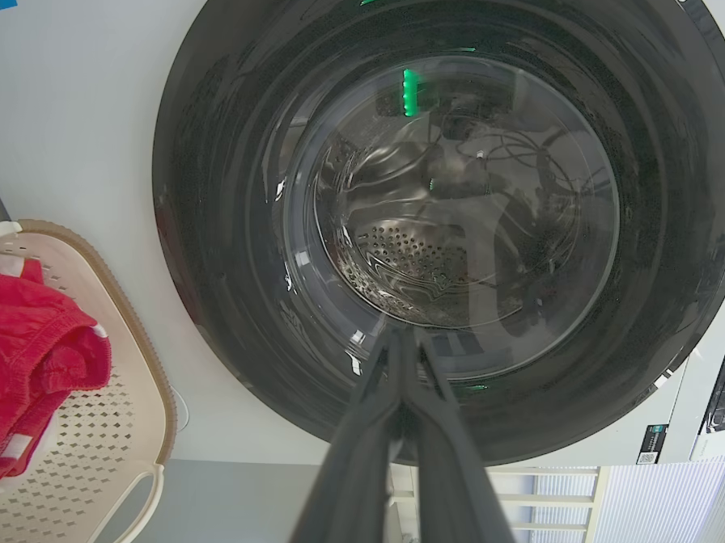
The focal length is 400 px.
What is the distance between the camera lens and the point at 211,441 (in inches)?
19.86

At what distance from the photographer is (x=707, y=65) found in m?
0.222

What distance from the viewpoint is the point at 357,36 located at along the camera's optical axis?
267 millimetres

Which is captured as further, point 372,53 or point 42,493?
point 42,493

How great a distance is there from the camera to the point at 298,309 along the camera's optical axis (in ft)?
1.227

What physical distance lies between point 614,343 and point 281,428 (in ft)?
1.190

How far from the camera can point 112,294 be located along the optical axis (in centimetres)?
38.7

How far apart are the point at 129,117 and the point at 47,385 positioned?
215mm

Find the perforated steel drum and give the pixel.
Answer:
[415,255]

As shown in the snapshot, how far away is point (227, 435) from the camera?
494 millimetres

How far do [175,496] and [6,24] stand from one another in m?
0.620

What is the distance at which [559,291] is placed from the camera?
13.42 inches

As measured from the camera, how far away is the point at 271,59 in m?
0.268

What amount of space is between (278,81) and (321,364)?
241 millimetres

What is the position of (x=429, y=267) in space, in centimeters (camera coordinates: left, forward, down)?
(-6.4, 37.5, -0.2)

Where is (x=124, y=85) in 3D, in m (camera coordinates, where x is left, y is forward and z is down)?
(0.181, 0.320, -0.142)

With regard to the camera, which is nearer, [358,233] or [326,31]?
[326,31]
